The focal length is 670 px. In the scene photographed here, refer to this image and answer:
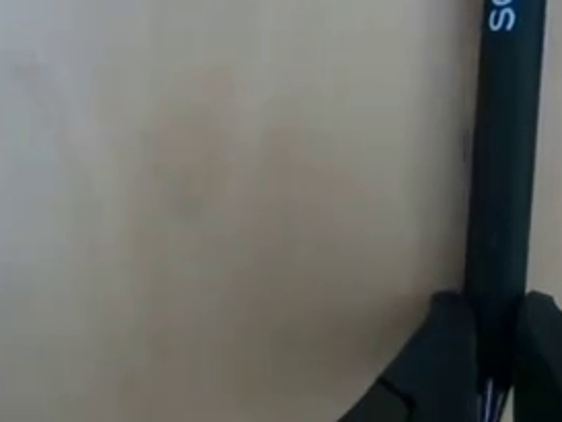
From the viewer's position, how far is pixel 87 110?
0.081m

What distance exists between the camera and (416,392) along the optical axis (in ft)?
0.224

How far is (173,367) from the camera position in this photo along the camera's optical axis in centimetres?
8.2

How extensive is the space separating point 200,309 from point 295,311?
0.037 ft

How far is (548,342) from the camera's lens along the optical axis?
0.249ft

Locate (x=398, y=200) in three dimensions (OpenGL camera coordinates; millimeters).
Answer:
(15, 1, -84)

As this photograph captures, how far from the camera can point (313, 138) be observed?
8.3cm

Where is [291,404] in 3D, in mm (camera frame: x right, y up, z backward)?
(2, -24, -85)

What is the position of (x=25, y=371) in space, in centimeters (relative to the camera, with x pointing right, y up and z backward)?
(-2.8, -1.8, -8.1)

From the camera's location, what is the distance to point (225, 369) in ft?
0.276

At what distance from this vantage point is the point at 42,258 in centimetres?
8.1

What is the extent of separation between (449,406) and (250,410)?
28mm

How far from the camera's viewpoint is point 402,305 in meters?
0.085

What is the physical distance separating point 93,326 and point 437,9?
57 mm

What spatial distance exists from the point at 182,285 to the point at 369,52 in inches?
1.43

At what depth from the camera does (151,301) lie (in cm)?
8.3

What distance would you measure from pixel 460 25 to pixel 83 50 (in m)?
0.045

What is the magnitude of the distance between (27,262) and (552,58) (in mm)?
69
